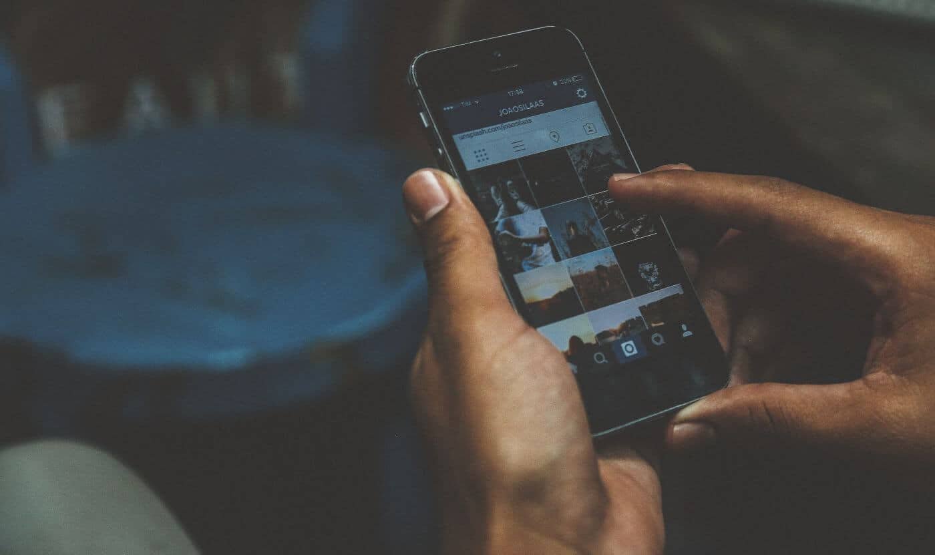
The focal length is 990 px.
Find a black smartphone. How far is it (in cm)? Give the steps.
Position in the image: (568, 220)
Edge pixels: (473, 44), (672, 409)
Size in pixels = √((672 - 473)² + (409 - 44)²) = 416 px
Physical size ≈ 12.4 cm
Distance from the camera = focal length · physical size / size in pixels = 990 · 12.4 / 416 = 29.5 cm
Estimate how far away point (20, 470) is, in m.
0.237
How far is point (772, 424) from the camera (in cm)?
28.6
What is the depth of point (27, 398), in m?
0.391
